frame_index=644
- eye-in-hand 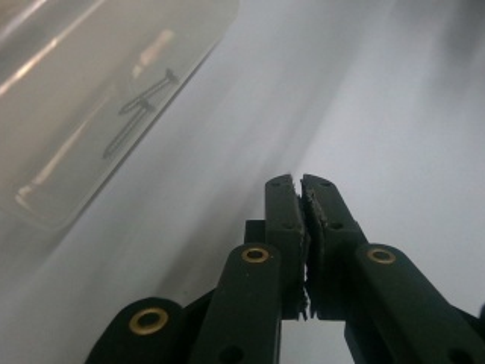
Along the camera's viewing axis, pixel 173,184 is 5.5 inches out.
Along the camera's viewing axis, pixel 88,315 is 4.6 inches out.
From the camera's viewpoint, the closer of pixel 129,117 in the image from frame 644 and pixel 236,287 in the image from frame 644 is pixel 236,287 in the image from frame 644.
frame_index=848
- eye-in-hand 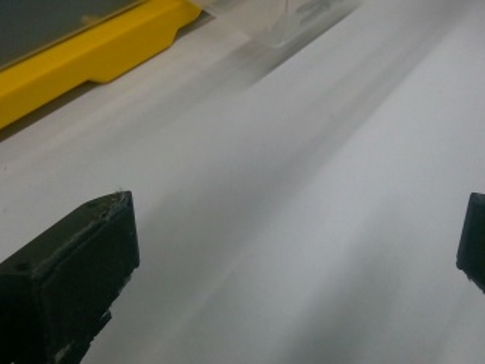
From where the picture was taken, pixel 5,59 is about 6.5 inches away.
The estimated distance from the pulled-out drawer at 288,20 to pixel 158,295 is 5.7 inches.
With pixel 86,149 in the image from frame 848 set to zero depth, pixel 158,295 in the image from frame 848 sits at -1.6 inches.
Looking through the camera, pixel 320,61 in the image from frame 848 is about 8.3 inches away.
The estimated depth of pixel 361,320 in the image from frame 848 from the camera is 4.8 inches.
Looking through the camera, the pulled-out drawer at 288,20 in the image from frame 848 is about 6.6 inches away.
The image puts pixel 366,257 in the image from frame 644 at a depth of 2.7 inches.
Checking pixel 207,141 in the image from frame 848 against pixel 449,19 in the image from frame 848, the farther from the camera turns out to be pixel 449,19 in the image from frame 848.
